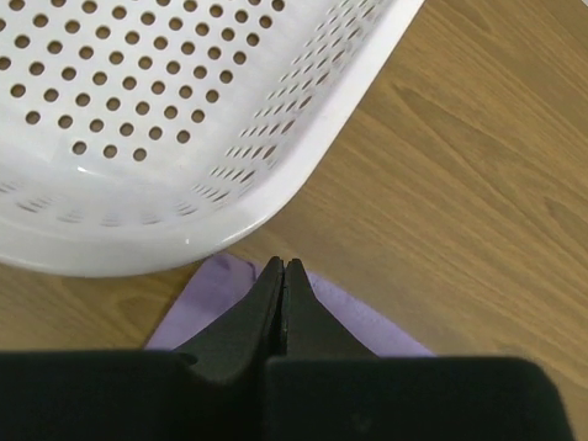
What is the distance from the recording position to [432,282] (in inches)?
10.40

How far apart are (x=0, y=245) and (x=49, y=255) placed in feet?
0.037

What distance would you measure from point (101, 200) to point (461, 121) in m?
0.199

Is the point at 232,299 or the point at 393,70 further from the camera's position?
the point at 393,70

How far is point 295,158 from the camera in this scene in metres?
0.148

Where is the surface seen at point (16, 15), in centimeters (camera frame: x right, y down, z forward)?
(-11.6, -8.6, 20.0)

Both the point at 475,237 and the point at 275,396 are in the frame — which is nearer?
the point at 275,396

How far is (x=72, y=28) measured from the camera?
209 mm

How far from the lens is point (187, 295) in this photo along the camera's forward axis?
0.721 feet

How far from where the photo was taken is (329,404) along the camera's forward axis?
32 mm

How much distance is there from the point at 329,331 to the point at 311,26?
188mm

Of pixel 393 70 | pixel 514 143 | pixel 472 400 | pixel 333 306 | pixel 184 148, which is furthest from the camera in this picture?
pixel 514 143

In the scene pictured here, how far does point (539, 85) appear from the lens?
30.0 cm

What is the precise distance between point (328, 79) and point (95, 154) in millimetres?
107

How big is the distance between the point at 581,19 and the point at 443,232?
18.7cm

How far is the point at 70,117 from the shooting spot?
0.205 m

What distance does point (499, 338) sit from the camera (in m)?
0.277

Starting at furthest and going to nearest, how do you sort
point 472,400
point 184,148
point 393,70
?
point 393,70 → point 184,148 → point 472,400

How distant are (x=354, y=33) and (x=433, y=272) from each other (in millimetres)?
142

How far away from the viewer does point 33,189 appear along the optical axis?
0.581 ft

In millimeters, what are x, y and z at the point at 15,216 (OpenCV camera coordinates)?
(-71, -1, 124)

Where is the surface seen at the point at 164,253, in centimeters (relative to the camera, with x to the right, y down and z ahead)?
(-3.5, 0.9, 13.4)

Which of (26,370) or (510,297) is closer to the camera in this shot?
(26,370)
